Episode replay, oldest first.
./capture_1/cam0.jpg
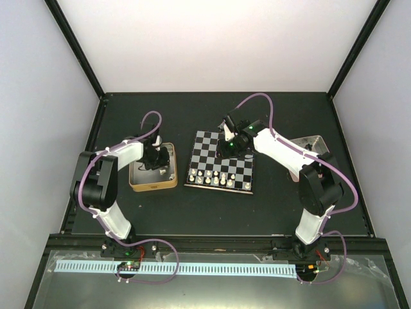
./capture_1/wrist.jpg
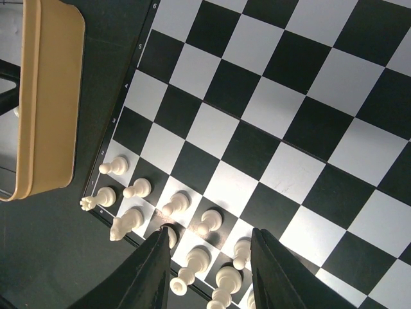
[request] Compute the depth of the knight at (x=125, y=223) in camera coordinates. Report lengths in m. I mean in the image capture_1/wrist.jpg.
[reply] 0.200
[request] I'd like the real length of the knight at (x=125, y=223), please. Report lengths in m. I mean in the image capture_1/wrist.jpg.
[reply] 0.031
